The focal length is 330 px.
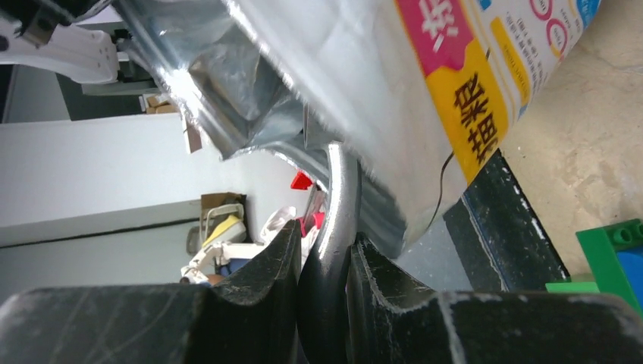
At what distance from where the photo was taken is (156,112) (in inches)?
115.04

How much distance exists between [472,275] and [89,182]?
2.919 m

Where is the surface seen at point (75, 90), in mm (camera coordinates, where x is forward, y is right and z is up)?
(1016, -788, 300)

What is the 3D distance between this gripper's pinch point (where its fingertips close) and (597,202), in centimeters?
20.5

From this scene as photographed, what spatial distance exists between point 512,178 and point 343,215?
0.237 metres

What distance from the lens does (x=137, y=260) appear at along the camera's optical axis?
8.328 ft

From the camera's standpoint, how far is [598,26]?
211mm

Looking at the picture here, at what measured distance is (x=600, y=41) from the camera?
8.29 inches

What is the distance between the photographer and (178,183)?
102.06 inches

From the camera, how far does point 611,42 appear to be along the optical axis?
0.205m

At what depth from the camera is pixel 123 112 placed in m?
1.107

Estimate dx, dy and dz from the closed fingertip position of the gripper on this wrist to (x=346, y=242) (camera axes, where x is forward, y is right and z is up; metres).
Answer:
(-0.034, 0.009, 0.007)

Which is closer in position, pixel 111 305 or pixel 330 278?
pixel 111 305

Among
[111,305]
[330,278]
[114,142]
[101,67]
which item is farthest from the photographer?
[114,142]

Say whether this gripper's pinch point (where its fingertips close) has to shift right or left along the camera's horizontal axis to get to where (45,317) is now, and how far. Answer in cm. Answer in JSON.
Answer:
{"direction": "left", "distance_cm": 2.5}

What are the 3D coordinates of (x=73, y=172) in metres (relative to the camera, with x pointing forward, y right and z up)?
(2.504, -1.952, 0.107)

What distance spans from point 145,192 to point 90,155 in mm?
557

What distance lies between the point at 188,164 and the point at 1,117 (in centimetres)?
166.5

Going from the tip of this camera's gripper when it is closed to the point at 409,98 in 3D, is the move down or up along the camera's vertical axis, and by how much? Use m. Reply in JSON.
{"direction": "up", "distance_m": 0.058}

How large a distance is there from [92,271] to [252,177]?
139.3 centimetres

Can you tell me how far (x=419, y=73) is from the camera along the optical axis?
0.119 meters

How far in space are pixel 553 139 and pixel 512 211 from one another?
7.4 cm

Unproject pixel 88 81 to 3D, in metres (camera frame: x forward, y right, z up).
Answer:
(0.423, -0.311, 0.136)

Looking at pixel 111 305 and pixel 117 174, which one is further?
pixel 117 174

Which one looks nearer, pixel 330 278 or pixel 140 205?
pixel 330 278

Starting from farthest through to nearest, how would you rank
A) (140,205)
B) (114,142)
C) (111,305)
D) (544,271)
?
1. (114,142)
2. (140,205)
3. (544,271)
4. (111,305)

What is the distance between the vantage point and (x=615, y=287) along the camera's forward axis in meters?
0.192
